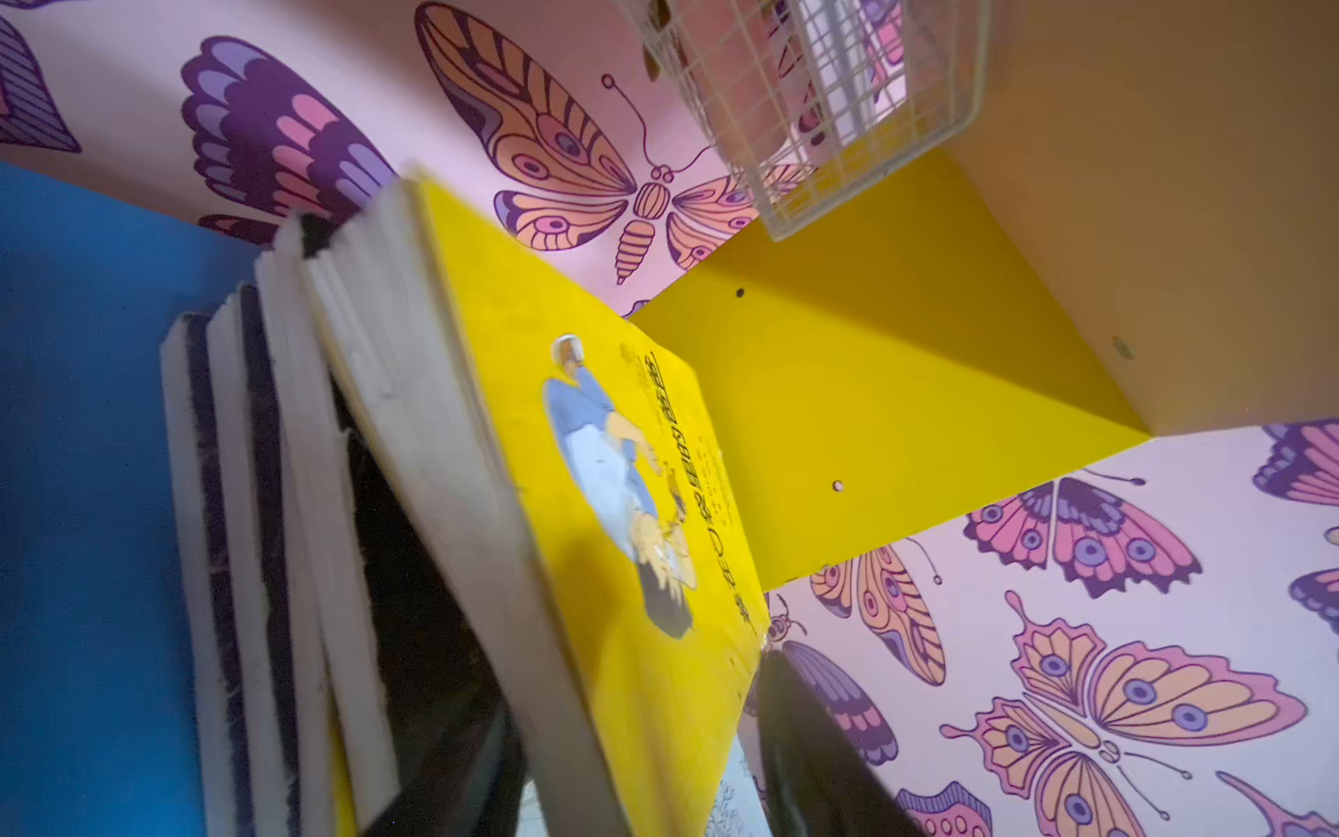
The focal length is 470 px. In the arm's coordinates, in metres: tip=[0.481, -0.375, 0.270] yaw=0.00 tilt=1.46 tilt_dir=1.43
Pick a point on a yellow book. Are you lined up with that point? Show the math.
Yellow book: at (537, 425)
Where the gripper would land if it went straight down: (630, 683)
Error right in the picture ≈ -0.039 m
Error up in the picture ≈ 0.035 m
Picture right, in the arm's axes = (cos(yaw), sin(yaw)) = (cos(0.00), sin(0.00)) = (1.000, 0.000)
Picture up, in the arm's axes = (-sin(yaw), cos(yaw)) = (0.000, 1.000)
Move = error right × picture right + error up × picture up = -0.039 × (1.000, 0.000) + 0.035 × (0.000, 1.000) = (-0.039, 0.035) m
Goal = tip + move = (0.481, -0.375) + (-0.039, 0.035) = (0.442, -0.340) m
Length of the move = √((-0.039)² + 0.035²) = 0.052 m
Lined up (within 0.02 m)? 0.052 ≥ 0.02, so no
